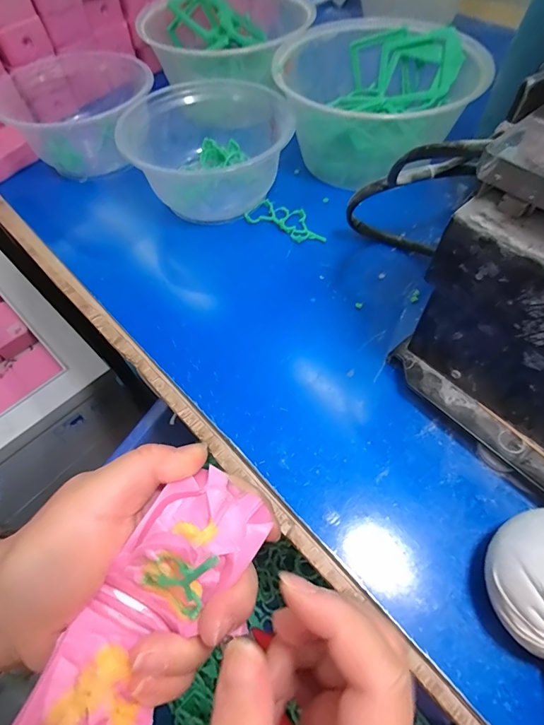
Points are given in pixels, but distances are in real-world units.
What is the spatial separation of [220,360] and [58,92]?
363 mm

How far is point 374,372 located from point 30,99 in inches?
16.91

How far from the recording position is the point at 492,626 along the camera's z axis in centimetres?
17.6

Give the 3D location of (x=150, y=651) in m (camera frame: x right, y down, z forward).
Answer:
(-0.047, 0.112, 0.153)

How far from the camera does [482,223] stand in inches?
6.01

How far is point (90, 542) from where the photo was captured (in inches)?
6.04

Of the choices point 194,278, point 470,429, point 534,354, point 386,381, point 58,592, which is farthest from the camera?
point 194,278

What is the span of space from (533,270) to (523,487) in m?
0.12

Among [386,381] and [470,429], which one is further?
[386,381]

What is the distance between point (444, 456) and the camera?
0.719 feet

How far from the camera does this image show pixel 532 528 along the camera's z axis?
169 mm

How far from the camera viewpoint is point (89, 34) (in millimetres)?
412

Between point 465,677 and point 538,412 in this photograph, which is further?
point 538,412

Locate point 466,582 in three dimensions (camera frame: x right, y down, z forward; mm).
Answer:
(92, 104, 187)

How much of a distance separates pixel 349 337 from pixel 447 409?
0.255ft

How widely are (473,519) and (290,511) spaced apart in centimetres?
9.4

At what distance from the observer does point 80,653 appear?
0.15 meters

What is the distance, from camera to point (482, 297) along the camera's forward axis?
170 millimetres

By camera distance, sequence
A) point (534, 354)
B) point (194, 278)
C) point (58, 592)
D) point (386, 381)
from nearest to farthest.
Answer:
point (58, 592) → point (534, 354) → point (386, 381) → point (194, 278)

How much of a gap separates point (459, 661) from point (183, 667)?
0.386 feet

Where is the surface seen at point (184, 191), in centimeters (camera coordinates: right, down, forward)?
(-7.3, -14.1, 32.6)

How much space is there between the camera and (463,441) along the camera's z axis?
0.22m

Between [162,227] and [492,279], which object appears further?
[162,227]
